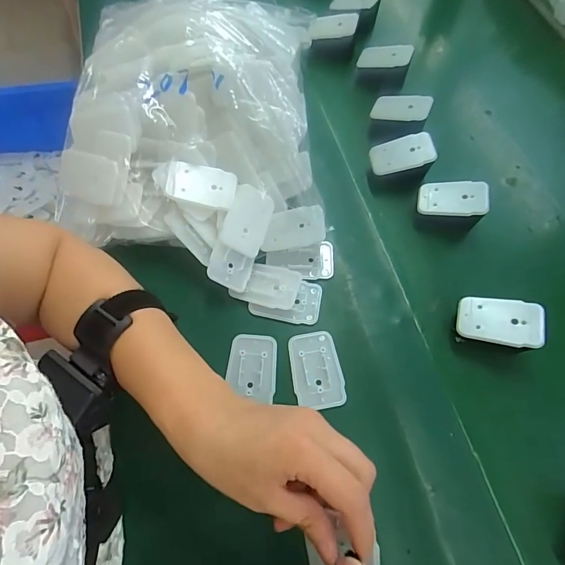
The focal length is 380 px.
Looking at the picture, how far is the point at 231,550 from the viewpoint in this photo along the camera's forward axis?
0.302 metres

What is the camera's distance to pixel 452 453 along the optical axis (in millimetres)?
325

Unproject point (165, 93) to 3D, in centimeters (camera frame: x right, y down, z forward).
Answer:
(-11.2, -18.0, 36.4)

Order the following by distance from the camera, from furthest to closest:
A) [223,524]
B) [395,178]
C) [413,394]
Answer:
[395,178], [413,394], [223,524]

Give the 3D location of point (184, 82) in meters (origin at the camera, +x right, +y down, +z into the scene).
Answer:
(-0.094, -0.192, 0.365)

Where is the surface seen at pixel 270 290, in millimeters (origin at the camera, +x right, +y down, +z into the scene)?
(-12, 8, 379)

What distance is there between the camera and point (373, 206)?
440 mm

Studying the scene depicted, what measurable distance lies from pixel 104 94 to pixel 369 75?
333 mm

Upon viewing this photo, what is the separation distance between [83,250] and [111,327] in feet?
0.264

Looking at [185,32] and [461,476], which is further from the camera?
[185,32]

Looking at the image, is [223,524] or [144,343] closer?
[144,343]

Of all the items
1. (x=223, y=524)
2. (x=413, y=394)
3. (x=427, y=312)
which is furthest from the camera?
(x=427, y=312)

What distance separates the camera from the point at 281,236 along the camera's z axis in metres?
0.387

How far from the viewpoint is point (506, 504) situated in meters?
0.314

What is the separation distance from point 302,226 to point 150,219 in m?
0.150

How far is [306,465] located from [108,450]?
0.199 metres

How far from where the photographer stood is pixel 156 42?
0.379 metres

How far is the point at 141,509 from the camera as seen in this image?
0.308 m

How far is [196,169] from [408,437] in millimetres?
318

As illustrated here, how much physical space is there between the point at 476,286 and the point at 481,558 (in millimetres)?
239

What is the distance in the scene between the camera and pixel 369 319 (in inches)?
14.73

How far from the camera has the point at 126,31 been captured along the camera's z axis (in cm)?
39.1

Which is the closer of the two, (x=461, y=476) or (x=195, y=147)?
(x=461, y=476)
